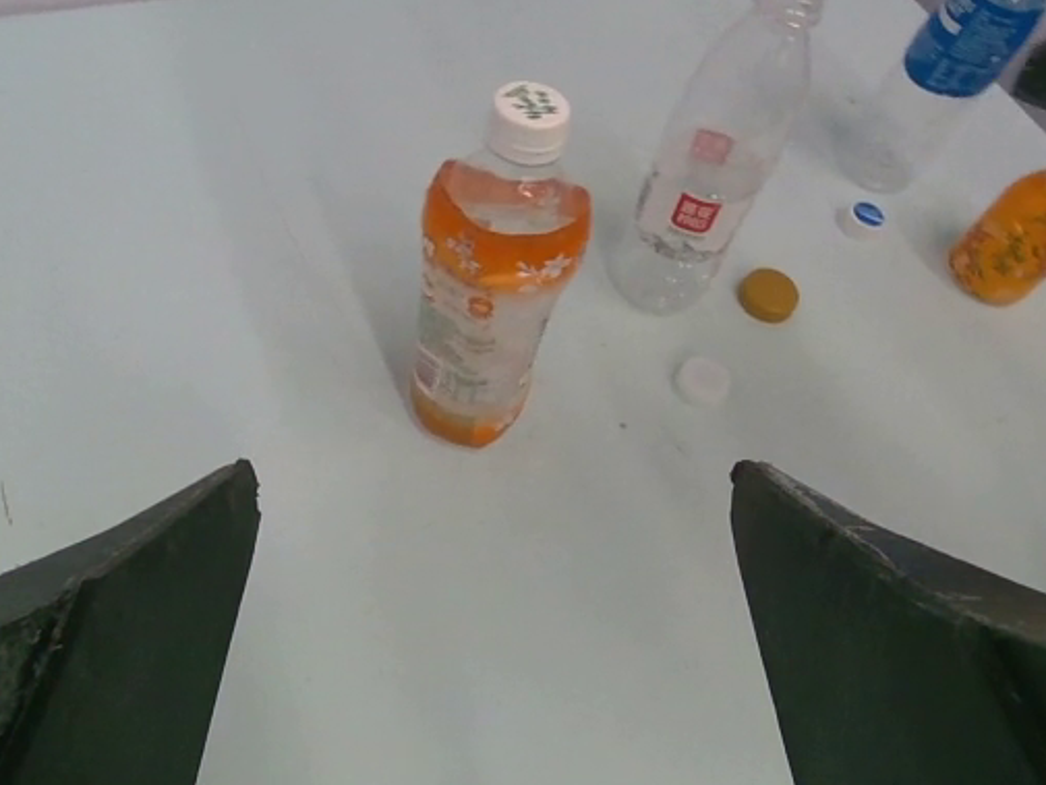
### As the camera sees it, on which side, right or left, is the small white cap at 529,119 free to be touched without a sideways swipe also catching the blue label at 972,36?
left

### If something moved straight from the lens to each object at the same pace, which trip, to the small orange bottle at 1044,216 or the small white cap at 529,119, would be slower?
the small orange bottle

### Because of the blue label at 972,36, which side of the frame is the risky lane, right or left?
right

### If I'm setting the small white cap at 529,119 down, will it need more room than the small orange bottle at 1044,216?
no

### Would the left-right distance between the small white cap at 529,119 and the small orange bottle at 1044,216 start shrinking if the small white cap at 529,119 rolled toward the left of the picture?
no

